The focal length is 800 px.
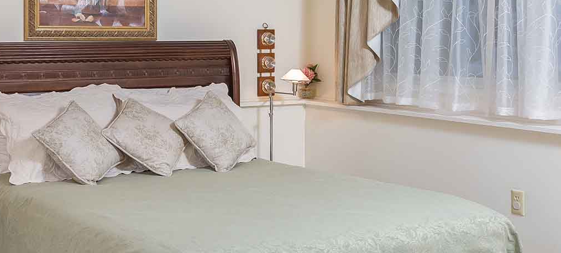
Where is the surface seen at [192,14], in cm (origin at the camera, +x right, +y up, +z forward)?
(-52, 66, 474)

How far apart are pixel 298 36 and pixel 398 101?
0.96 meters

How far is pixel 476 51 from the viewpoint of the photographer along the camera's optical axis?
414 cm

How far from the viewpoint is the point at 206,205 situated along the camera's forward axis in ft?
10.0

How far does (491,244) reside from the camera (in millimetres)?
2956

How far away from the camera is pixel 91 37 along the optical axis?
4370 millimetres

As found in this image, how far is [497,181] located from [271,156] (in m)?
1.40

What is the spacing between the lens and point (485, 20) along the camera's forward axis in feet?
13.2

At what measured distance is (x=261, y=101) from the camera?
4968mm

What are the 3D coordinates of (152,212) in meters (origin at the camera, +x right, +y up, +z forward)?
(-0.47, -0.32, 2.90)

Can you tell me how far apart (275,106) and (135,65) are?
1.01 m

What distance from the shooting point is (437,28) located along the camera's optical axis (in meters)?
4.30

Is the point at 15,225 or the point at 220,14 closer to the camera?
the point at 15,225

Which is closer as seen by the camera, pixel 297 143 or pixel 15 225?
pixel 15 225

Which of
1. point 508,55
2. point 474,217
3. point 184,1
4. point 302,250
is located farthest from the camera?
point 184,1

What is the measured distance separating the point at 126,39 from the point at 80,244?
2.00 metres

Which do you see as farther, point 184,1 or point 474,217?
point 184,1

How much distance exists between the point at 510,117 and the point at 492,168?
0.26 meters

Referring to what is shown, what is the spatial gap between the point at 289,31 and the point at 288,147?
737 mm

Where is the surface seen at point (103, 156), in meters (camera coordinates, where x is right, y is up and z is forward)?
(-0.81, -0.14, 3.60)

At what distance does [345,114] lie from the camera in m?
4.89

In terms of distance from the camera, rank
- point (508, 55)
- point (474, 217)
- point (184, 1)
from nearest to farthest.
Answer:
point (474, 217)
point (508, 55)
point (184, 1)

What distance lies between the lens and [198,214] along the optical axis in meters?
2.90
